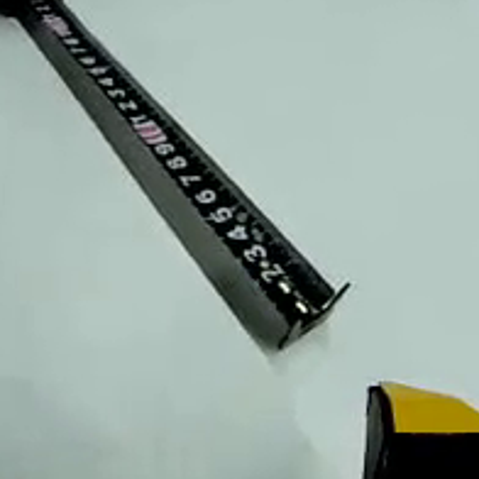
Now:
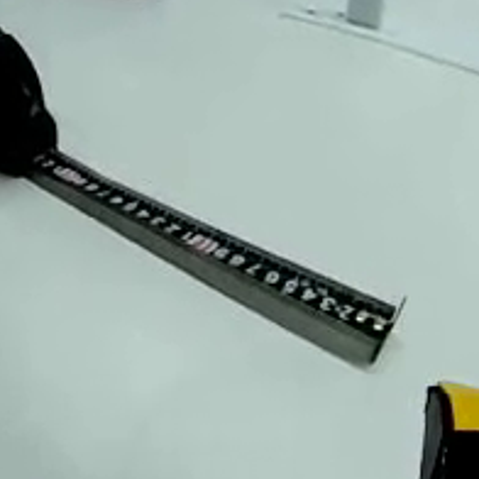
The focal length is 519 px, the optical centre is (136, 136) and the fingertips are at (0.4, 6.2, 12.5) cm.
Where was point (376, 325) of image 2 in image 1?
[299, 305]
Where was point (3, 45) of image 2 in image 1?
out of view
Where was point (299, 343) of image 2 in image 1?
[210, 293]
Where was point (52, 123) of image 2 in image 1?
out of view
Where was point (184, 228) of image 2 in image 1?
[141, 109]
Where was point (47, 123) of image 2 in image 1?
out of view
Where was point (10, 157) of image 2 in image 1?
out of view
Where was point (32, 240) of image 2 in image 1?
out of view
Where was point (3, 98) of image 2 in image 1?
out of view
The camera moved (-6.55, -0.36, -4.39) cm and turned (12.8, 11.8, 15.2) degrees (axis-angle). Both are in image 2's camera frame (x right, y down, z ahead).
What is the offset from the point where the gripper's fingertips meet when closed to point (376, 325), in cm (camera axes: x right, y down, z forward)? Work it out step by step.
Same point in image 1: (299, 305)
Lens distortion: too large to triangulate
Depth: about 19.7 cm
Right of the camera: about 10.3 cm
Down from the camera: about 8.2 cm
From the fingertips = (right, down, depth) - fingertips = (10.3, 8.2, 19.7) - (0.4, 6.2, 12.5) = (9.9, 2.0, 7.2) cm
Between the fingers? no
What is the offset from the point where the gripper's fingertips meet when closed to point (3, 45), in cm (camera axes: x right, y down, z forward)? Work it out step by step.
Same point in image 1: out of view, so can't triangulate
Depth: about 30.6 cm
Right of the camera: about -8.1 cm
Down from the camera: about -5.6 cm
From the fingertips = (right, down, depth) - fingertips = (-8.1, -5.6, 30.6) - (0.4, 6.2, 12.5) = (-8.5, -11.8, 18.1) cm
Between the fingers? no
